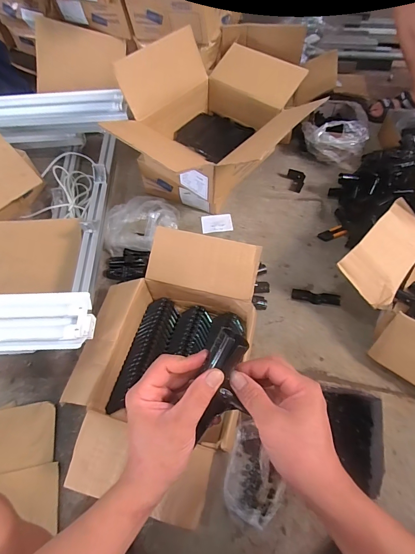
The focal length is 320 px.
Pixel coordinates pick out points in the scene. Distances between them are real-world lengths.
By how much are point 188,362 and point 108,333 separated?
0.445 m

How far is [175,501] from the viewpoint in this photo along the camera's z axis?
1.848 feet

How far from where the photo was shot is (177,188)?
1.020 m

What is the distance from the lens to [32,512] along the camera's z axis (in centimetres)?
67.4

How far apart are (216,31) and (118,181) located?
0.656m

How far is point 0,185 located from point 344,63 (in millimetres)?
1527

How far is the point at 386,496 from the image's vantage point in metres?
0.653

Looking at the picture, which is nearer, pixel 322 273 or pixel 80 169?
pixel 322 273

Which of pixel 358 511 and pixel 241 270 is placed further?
pixel 241 270

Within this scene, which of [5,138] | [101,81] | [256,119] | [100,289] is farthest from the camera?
[101,81]

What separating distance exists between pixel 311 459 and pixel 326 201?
0.936m

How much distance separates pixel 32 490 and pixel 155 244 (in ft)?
1.966

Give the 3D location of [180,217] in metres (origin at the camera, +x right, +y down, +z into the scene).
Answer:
(-0.087, -0.196, 1.058)

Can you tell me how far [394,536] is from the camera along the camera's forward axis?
0.266m

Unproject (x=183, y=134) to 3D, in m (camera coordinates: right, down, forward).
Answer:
(-0.076, -0.459, 1.041)

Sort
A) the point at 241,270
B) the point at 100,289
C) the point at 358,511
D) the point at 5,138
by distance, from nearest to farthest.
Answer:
the point at 358,511
the point at 241,270
the point at 100,289
the point at 5,138

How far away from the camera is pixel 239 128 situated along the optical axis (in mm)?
1065

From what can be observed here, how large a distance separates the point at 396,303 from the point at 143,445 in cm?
74.1

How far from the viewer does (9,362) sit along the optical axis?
81.2 centimetres

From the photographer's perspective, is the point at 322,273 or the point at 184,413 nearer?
the point at 184,413

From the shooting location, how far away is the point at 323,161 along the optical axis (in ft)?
3.843

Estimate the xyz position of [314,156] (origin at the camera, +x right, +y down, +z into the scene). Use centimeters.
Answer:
(39.2, -44.0, 117.8)

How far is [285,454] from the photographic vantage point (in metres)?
0.288
